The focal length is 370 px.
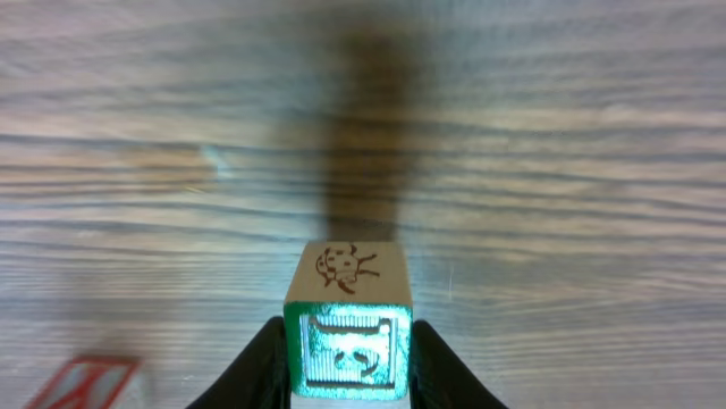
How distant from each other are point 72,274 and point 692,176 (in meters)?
0.224

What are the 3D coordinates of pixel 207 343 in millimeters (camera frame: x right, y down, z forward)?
(-64, 59, 154)

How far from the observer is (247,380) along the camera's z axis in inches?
2.46

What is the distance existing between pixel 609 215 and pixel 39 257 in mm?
208

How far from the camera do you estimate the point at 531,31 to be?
0.103m

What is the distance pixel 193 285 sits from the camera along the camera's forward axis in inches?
5.56

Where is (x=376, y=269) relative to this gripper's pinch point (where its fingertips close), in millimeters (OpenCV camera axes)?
(5, -17, 5)

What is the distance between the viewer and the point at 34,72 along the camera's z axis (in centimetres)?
10.9

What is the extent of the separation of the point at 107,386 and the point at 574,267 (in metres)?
0.188

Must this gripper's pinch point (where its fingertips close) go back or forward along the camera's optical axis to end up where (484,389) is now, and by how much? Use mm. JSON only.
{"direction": "back", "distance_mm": 33}

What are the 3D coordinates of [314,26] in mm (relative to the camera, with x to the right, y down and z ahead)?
(-13, -50, 103)

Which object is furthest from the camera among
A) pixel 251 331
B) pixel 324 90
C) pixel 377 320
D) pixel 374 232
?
pixel 251 331

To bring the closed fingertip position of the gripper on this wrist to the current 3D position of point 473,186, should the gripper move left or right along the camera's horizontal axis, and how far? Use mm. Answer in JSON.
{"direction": "right", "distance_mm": 38}

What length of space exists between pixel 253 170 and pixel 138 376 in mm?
112

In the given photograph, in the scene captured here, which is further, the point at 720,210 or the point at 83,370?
the point at 83,370

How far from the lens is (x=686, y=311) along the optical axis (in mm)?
144

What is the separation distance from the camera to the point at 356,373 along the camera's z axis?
0.296 ft

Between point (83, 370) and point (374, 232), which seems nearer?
point (374, 232)

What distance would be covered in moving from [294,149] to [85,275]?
0.098 metres

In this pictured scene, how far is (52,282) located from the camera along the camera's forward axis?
5.57 inches

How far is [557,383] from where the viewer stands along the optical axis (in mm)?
161

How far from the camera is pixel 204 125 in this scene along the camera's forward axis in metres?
0.115

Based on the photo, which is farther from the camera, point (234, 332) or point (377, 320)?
point (234, 332)

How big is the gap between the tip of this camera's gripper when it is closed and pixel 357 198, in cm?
4.7

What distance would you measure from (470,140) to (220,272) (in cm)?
10.1

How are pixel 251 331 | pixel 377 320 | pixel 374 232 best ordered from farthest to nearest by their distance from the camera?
pixel 251 331 > pixel 374 232 > pixel 377 320

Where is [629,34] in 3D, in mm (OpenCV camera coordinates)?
(76, -48, 103)
